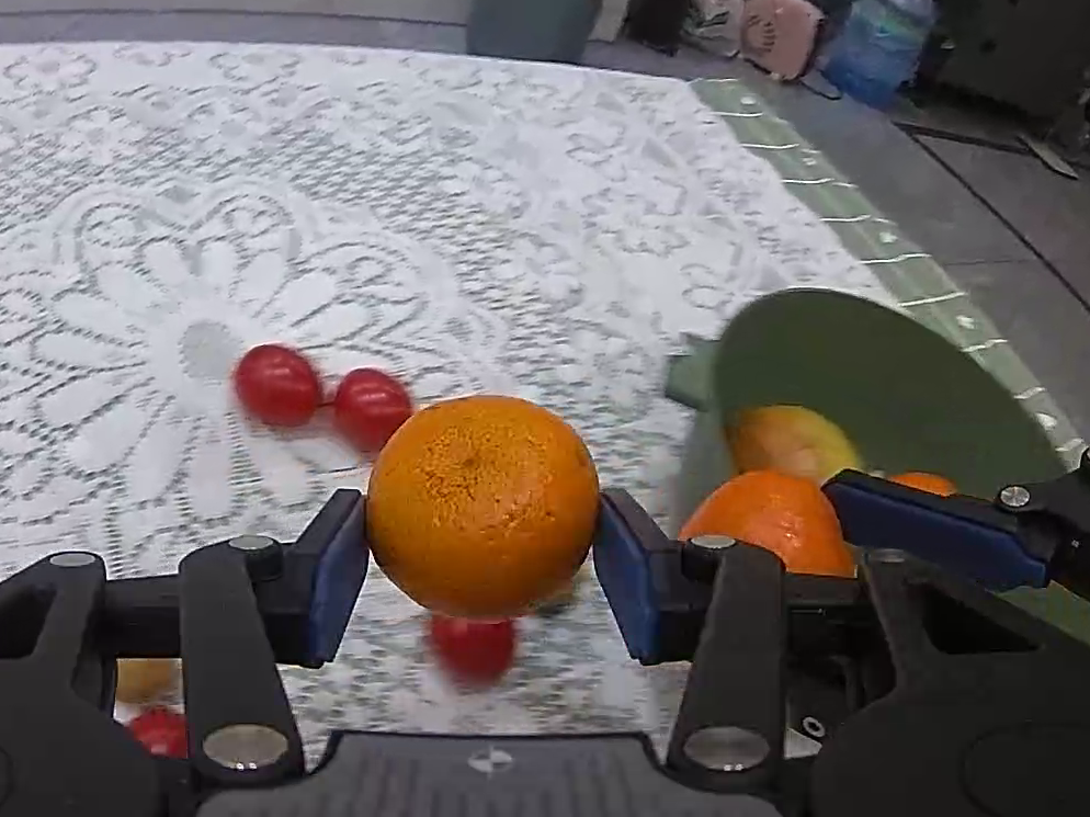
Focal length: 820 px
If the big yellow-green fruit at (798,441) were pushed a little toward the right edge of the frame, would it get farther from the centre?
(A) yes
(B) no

(A) yes

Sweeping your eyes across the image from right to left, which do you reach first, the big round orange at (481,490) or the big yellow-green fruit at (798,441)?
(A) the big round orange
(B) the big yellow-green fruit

(B) the big yellow-green fruit

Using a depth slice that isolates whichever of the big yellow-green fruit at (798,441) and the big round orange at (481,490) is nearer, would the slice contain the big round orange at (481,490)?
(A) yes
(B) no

(A) yes

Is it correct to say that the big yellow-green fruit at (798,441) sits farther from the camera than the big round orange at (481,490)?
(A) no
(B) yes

(B) yes

